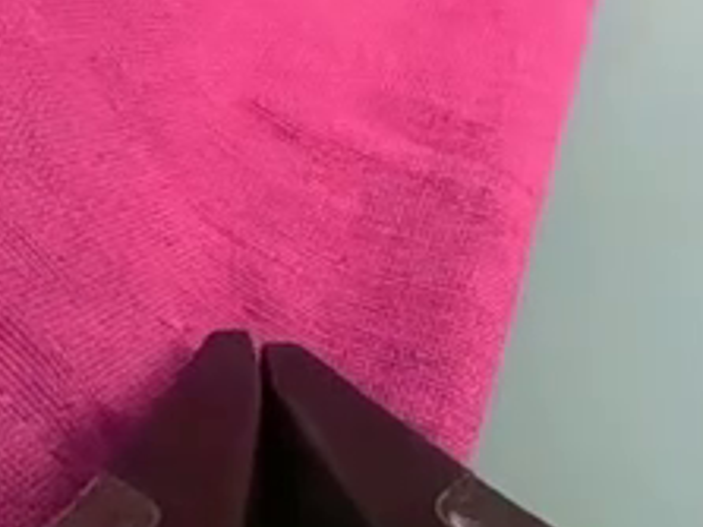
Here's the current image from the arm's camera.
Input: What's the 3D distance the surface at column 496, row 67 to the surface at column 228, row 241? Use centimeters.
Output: My estimate is 5 centimeters.
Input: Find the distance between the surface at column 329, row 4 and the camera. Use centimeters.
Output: It's 14 centimeters away.
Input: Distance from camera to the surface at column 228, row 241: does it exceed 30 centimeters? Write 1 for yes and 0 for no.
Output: 0
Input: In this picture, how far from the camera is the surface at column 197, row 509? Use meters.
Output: About 0.07 meters from the camera.
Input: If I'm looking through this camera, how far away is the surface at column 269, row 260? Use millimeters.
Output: Around 120 millimeters.
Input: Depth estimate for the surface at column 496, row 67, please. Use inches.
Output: The depth is 6 inches.
